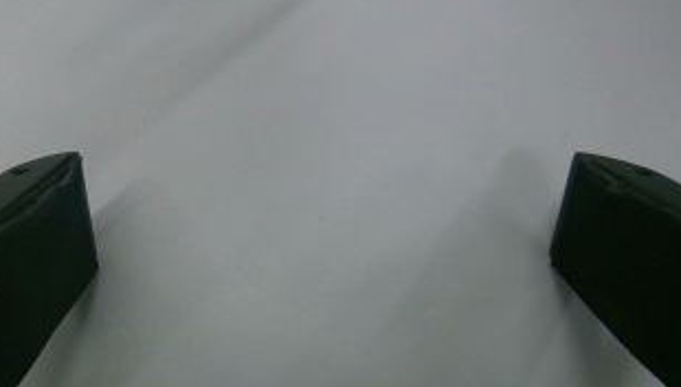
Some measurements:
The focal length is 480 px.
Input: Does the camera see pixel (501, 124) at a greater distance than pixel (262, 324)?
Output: yes
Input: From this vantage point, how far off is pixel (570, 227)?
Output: approximately 89 millimeters
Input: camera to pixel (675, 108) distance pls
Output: approximately 119 millimeters
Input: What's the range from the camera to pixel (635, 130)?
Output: approximately 116 millimeters
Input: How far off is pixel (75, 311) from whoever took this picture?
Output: approximately 89 millimeters
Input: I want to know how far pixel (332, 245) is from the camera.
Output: approximately 99 millimeters
